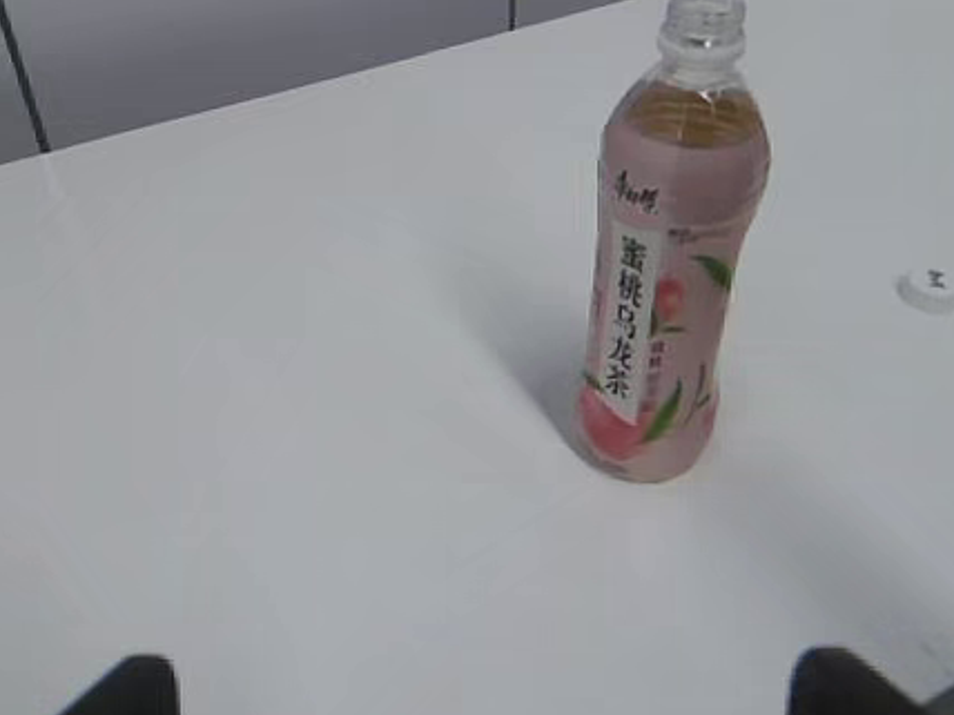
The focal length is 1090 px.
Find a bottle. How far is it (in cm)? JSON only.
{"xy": [685, 161], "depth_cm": 38.1}
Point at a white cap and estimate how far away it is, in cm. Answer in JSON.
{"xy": [932, 290], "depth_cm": 57.5}
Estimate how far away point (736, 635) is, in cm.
42.8
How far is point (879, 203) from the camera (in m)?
0.639
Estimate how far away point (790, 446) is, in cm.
50.1
